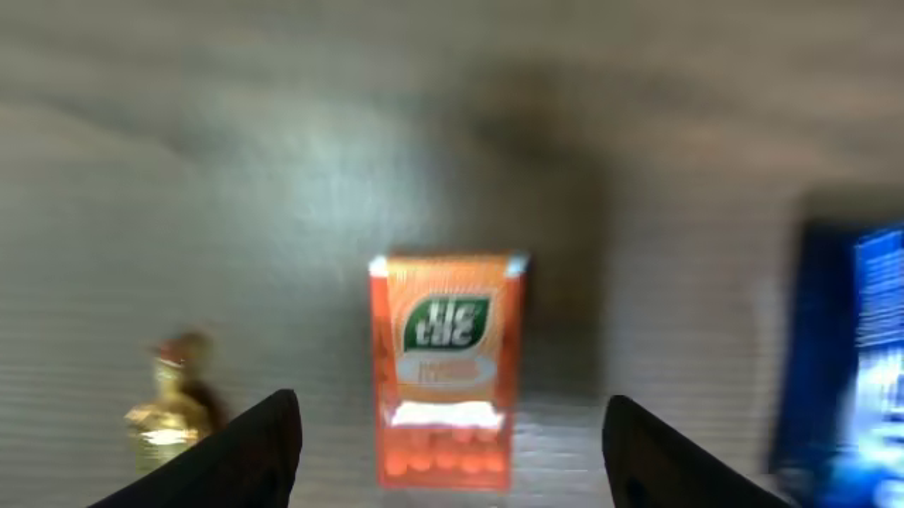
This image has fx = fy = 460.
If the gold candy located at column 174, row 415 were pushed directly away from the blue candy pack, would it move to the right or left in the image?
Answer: Left
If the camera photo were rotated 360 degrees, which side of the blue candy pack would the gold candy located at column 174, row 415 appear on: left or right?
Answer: Left
